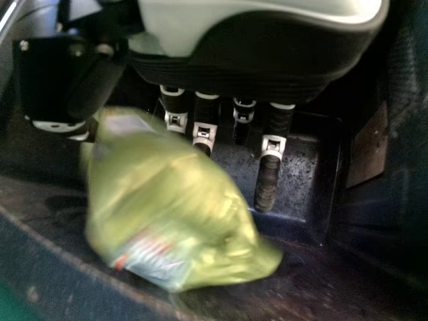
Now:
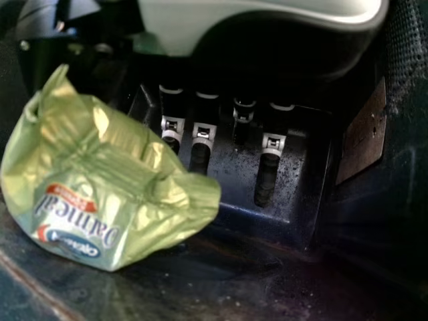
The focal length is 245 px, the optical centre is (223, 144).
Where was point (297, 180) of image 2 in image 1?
[310, 183]
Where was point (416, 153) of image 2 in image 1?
[408, 175]
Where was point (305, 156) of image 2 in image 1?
[317, 159]
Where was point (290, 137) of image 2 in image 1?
[302, 142]
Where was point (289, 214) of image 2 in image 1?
[305, 214]
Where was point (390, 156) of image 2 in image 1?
[390, 173]
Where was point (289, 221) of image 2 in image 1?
[305, 220]
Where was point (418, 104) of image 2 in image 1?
[411, 134]
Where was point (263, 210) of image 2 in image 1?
[280, 211]
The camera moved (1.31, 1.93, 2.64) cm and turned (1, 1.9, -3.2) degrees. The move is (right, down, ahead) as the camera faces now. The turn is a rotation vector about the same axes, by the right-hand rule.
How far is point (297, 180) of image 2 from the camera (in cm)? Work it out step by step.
In image 1: (310, 183)
Lens distortion: too large to triangulate
Estimated depth ~ 29.1 cm
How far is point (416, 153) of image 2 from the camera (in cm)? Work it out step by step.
In image 1: (408, 175)
Lens distortion: too large to triangulate
Estimated depth ~ 7.9 cm
